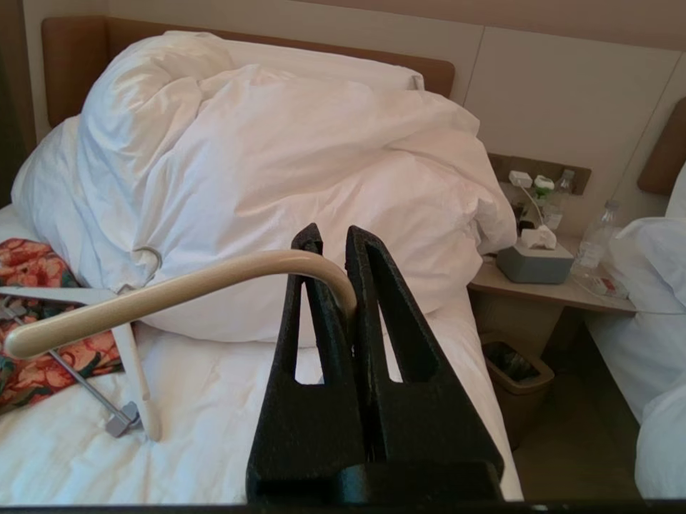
(1) How much is the distance from the nightstand near x=553, y=289 to the point at x=604, y=322?
a. 217 mm
b. 405 mm
Solution: a
(2) Need depth of the nightstand near x=553, y=289 from the camera.
a. 1323 mm
b. 856 mm
c. 553 mm
Solution: a
(3) Which one is more distant from the lens: the point at x=604, y=322 or the point at x=231, y=384?
a. the point at x=604, y=322
b. the point at x=231, y=384
Solution: a
